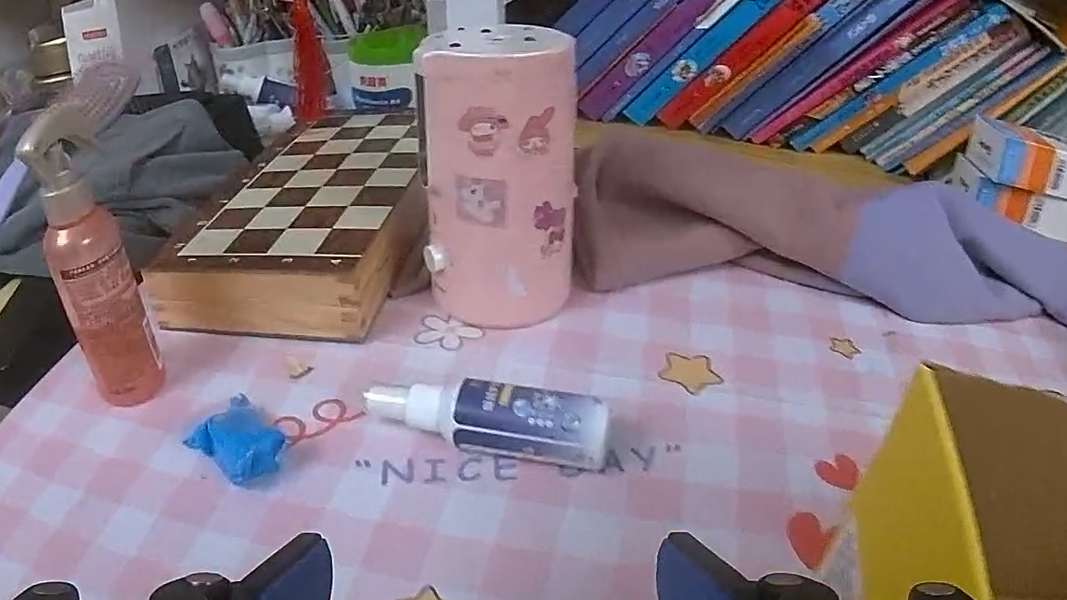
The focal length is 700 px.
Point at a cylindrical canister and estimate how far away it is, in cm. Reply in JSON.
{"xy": [495, 91], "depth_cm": 32.7}
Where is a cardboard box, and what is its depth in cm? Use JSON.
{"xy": [1026, 159], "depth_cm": 41.0}
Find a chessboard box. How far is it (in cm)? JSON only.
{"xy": [282, 256], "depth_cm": 39.4}
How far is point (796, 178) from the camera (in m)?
0.446
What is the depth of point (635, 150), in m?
0.482
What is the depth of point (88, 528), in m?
0.303
